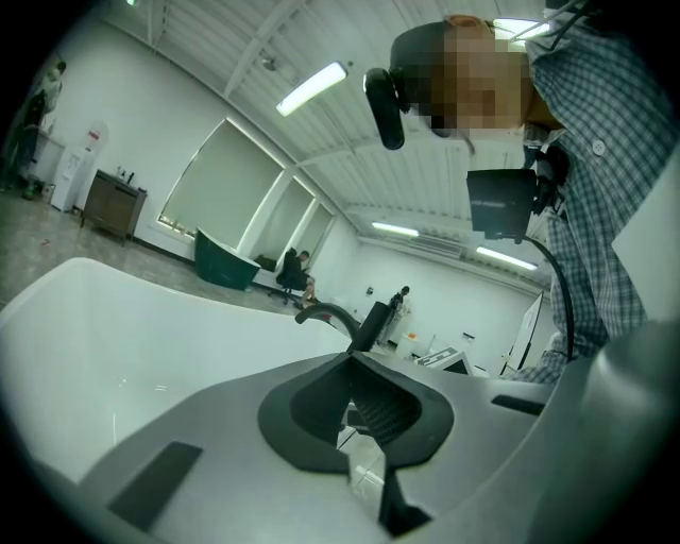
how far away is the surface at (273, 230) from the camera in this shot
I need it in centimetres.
It's about 350 centimetres away.

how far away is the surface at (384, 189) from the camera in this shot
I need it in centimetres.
It's about 315 centimetres away.

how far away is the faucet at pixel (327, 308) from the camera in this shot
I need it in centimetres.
It's about 35 centimetres away.

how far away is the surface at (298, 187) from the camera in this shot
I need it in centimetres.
It's about 357 centimetres away.

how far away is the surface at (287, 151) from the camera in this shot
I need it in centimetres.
It's about 276 centimetres away.

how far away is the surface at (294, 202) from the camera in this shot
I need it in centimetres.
It's about 365 centimetres away.

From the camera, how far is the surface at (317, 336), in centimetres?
The camera is 128 centimetres from the surface at (317, 336).

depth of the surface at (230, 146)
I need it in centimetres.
It's about 222 centimetres away.

